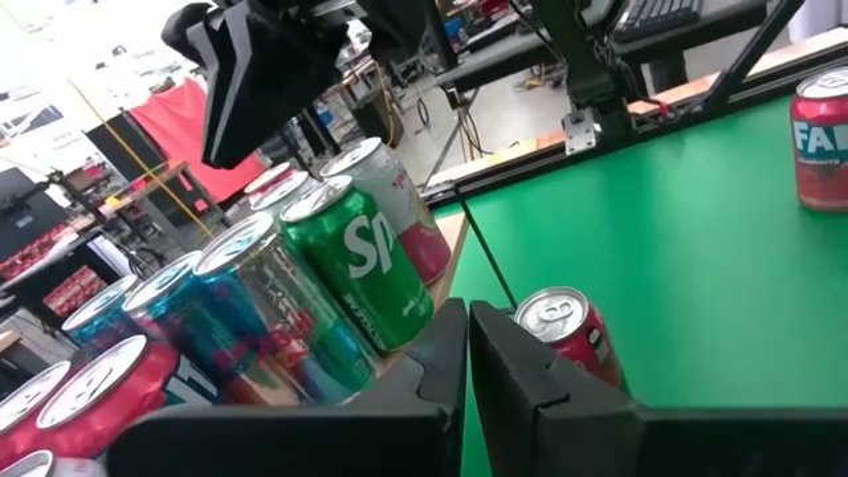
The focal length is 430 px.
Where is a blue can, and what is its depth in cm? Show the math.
Pixel: (278, 305)
Edge pixels: (249, 344), (323, 288)
Apparent size = √((323 - 249)² + (344 - 288)²) = 93 px
True size ≈ 5.3 cm
Depth = focal length × true size / apparent size = 430 × 5.3 / 93 = 24.5 cm
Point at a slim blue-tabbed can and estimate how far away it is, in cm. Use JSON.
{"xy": [168, 306], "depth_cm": 23.5}
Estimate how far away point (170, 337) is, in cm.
24.1
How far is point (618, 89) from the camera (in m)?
0.661
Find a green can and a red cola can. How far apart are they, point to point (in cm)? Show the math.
Green can: at (337, 225), depth ≈ 26.1 cm
Red cola can: at (558, 316), depth ≈ 30.4 cm
Gap across the image ≈ 16.0 cm
Depth gap = 30.4 - 26.1 = 4.3 cm
Straight-line distance = √(gap across the image² + depth gap²) = √(16.0² + 4.3²) = 16.6 cm
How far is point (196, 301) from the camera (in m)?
0.239
